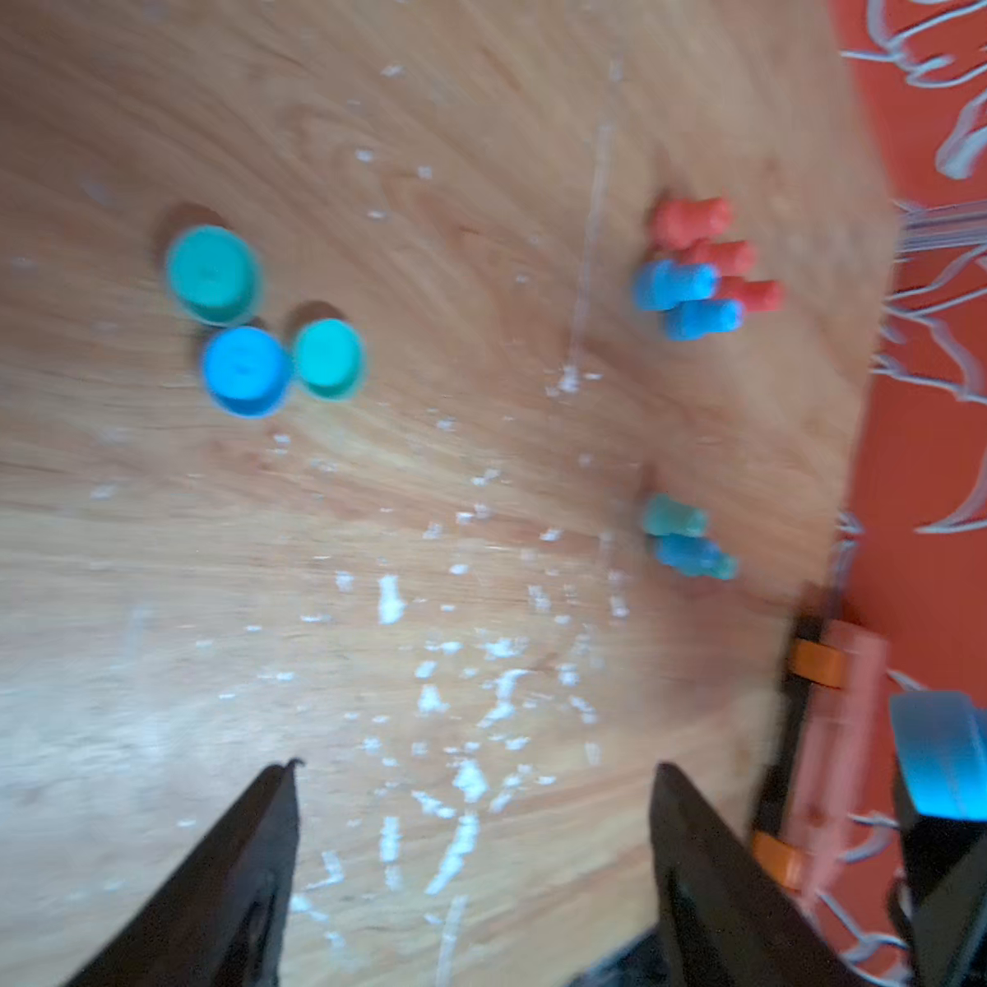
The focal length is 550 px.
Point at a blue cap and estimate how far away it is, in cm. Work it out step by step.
Position in the image: (245, 372)
Endpoints: (222, 407), (268, 334)
Size in the image = sqrt((268 - 222)**2 + (407 - 334)**2) = 86 px
True size ~ 2.6 cm
Distance = focal length * true size / size in the image = 550 * 2.6 / 86 = 16.6 cm
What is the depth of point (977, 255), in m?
0.665
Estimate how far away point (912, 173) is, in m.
0.628
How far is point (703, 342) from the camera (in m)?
0.382
